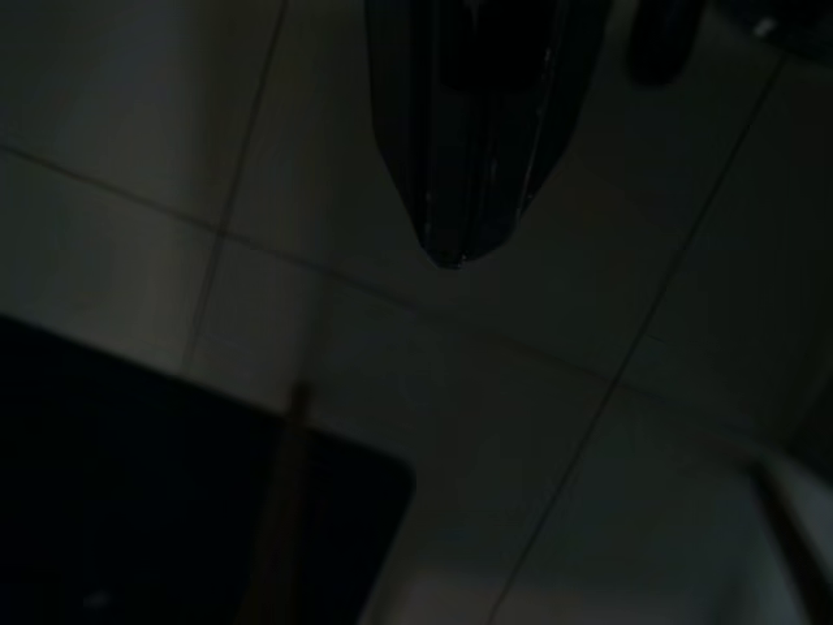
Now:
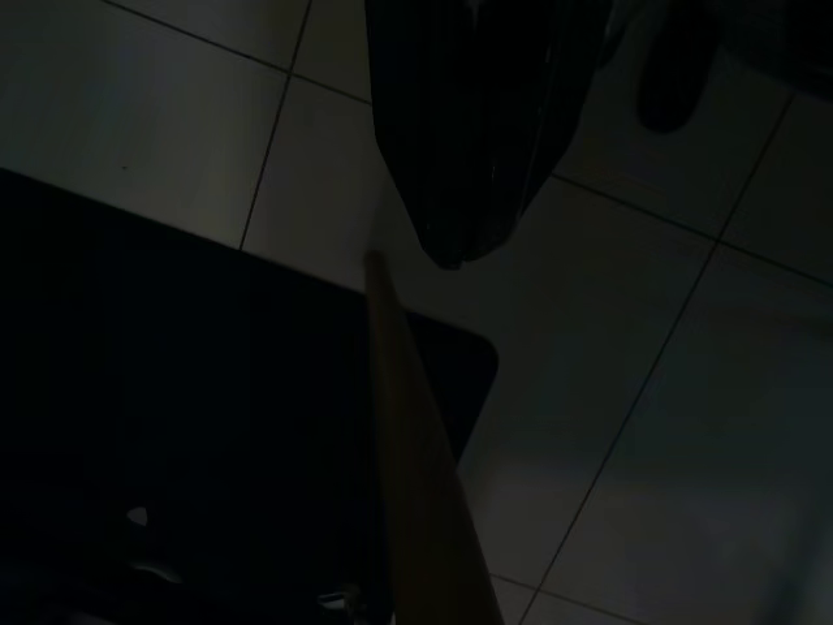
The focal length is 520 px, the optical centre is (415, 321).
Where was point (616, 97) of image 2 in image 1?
[503, 271]
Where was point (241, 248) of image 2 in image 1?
[179, 376]
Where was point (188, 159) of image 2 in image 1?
[135, 305]
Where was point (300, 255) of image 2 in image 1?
[232, 388]
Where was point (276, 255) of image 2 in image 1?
[212, 387]
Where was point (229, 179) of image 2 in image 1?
[171, 323]
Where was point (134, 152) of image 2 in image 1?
[90, 298]
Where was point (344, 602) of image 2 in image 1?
out of view
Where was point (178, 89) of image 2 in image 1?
[127, 248]
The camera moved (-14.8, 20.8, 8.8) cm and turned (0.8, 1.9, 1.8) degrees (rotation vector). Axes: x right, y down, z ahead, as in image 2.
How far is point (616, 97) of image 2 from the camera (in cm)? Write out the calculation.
In image 1: (503, 271)
Lens distortion: small
Corrected for the turn = (503, 271) rotated by (-0.8, -1.9, -1.8) degrees = (484, 276)
Disparity in y = 276 − 97 = 179 px
Pixels from centre = 276 − 321 = -45 px
Depth = (focal length × move down − pixels from centre × move ahead) ÷ disparity = (520 × 20.8 − (-45) × 8.8) ÷ 179 = (10816 − (-396)) ÷ 179 = 11212 ÷ 179 = 62.6 cm
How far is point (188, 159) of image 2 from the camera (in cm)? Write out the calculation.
In image 1: (135, 305)
Lens distortion: small
Corrected for the turn = (135, 305) rotated by (-0.8, -1.9, -1.8) degrees = (112, 321)
Disparity in y = 321 − 159 = 162 px
Pixels from centre = 321 − 321 = 0 px
Depth = (focal length × move down − pixels from centre × move ahead) ÷ disparity = (520 × 20.8 − 0 × 8.8) ÷ 162 = (10816 − 0) ÷ 162 = 10816 ÷ 162 = 66.8 cm
